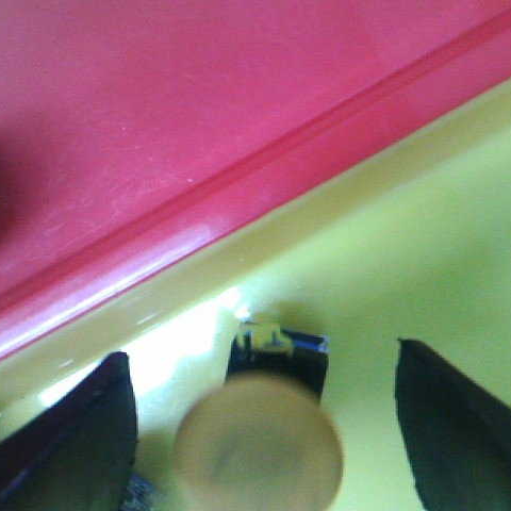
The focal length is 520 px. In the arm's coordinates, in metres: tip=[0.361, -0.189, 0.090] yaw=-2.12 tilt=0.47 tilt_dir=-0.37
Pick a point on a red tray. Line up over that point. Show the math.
Red tray: at (127, 130)
Going straight down, the gripper lands at: (279, 374)
Gap right in the image ~ -0.059 m
Gap up in the image ~ 0.082 m
Image right, in the arm's axes = (cos(yaw), sin(yaw)) = (cos(-2.12), sin(-2.12)) = (-0.522, -0.853)
Image up, in the arm's axes = (-sin(yaw), cos(yaw)) = (0.853, -0.522)
Move = gap right * image right + gap up * image up = -0.059 * (-0.522, -0.853) + 0.082 * (0.853, -0.522) = (0.101, 0.008) m
New position = tip + move = (0.361, -0.189) + (0.101, 0.008) = (0.462, -0.181) m
Distance to move = sqrt(0.101**2 + 0.008**2) = 0.101 m
Lined up already (within 0.02 m)? 0.101 >= 0.02, so no
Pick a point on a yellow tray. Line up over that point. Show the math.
Yellow tray: at (458, 242)
Going straight down, the gripper lands at: (279, 374)
Gap right in the image ~ 0.061 m
Gap up in the image ~ 0.038 m
Image right, in the arm's axes = (cos(yaw), sin(yaw)) = (cos(-2.12), sin(-2.12)) = (-0.522, -0.853)
Image up, in the arm's axes = (-sin(yaw), cos(yaw)) = (0.853, -0.522)
Move = gap right * image right + gap up * image up = 0.061 * (-0.522, -0.853) + 0.038 * (0.853, -0.522) = (0.001, -0.072) m
New position = tip + move = (0.361, -0.189) + (0.001, -0.072) = (0.362, -0.261) m
Distance to move = sqrt(0.001**2 + (-0.072)**2) = 0.072 m
Lined up already (within 0.02 m)? 0.072 >= 0.02, so no
